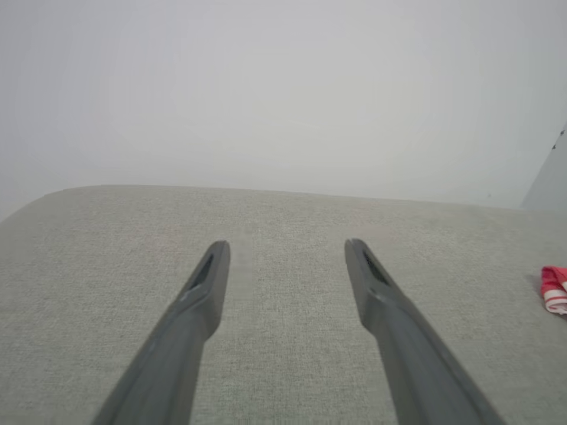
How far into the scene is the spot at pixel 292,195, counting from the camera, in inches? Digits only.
18.0

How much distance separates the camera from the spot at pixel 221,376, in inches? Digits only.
8.1

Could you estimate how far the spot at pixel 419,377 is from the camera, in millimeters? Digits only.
60

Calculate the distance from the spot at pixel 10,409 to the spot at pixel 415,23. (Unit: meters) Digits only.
0.703

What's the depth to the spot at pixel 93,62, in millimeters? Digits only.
506

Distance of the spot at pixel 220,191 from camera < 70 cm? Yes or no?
Yes

